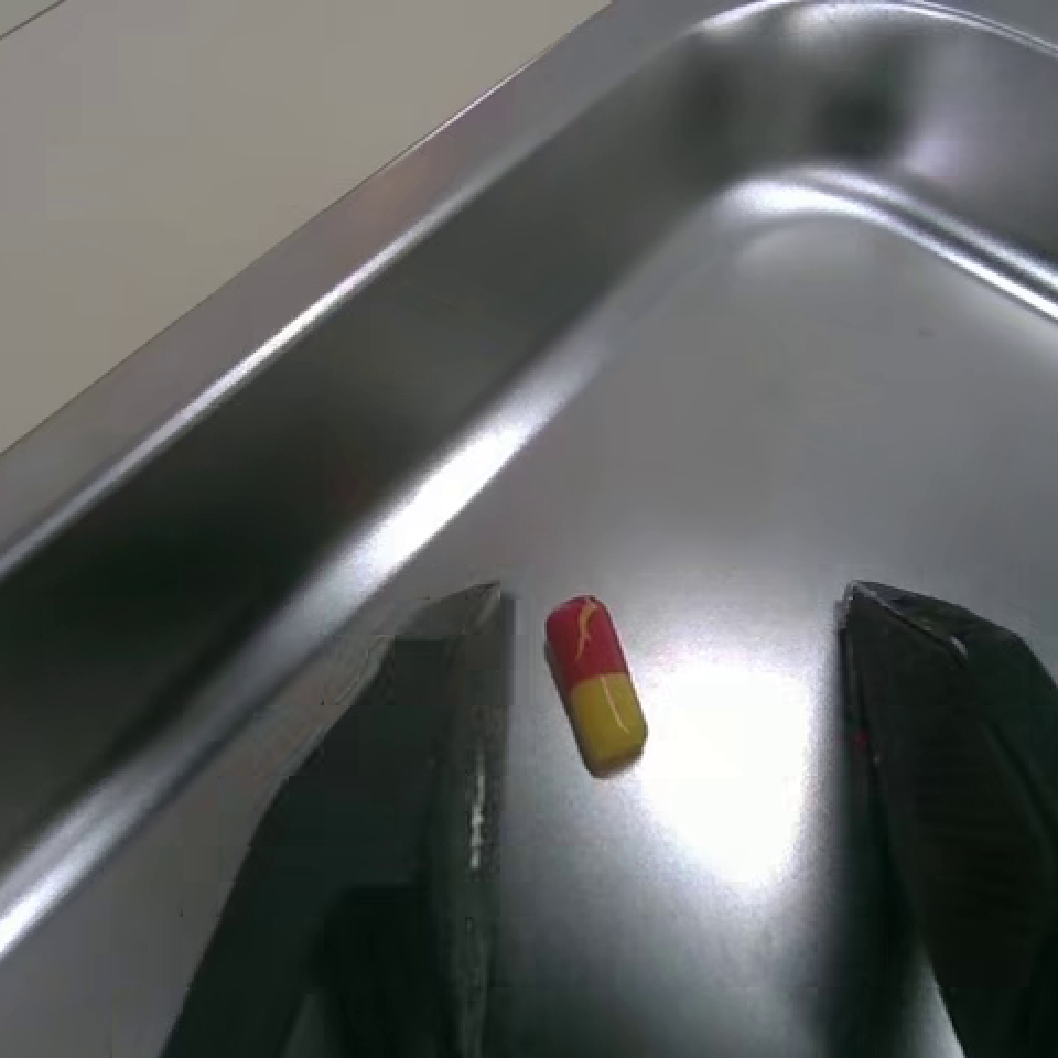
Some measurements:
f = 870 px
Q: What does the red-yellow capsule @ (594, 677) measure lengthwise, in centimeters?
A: 1.9 centimeters, roughly.
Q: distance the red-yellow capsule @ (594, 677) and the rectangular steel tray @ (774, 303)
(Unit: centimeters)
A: I'd say 6.7 centimeters.
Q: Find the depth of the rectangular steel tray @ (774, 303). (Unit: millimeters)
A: Close to 130 millimeters.
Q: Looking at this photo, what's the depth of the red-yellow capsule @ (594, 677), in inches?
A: The red-yellow capsule @ (594, 677) sits about 3.7 inches away.
